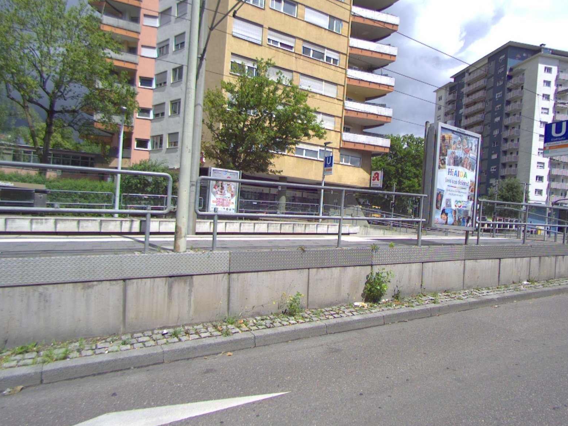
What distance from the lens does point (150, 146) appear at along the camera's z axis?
33.9 metres

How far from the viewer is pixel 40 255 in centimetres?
361

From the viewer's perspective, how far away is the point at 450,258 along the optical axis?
6724 millimetres

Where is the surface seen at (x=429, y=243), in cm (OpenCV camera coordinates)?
(264, 54, 644)

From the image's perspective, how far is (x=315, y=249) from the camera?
204 inches

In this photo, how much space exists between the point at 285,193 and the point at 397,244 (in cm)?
2913

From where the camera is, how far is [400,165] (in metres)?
40.7

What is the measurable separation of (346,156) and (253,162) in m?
13.3

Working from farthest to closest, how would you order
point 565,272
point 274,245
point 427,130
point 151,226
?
point 151,226, point 565,272, point 427,130, point 274,245

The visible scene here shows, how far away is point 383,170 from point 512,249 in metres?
33.3

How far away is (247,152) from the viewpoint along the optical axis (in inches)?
933

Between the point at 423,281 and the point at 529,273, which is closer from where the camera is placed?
the point at 423,281

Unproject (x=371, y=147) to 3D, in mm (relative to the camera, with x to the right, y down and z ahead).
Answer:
(8141, -5830, 33250)

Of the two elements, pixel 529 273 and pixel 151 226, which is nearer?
pixel 529 273

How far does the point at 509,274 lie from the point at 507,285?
2.15ft

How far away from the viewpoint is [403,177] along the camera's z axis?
131ft

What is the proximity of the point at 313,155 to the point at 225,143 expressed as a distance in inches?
407

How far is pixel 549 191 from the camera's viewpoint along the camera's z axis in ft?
250

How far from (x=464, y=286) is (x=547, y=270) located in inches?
130

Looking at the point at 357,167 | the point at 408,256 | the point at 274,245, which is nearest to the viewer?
the point at 274,245

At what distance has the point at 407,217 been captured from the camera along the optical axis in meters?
6.24

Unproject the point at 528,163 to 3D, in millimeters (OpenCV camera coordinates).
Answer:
(51525, -9939, 74625)

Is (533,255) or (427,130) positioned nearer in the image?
(427,130)
